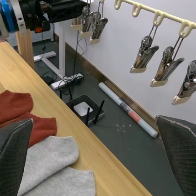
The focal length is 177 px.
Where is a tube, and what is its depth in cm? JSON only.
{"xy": [127, 111], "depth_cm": 126.7}
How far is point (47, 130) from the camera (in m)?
0.38
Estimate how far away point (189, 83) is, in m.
0.26
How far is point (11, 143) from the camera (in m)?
0.07
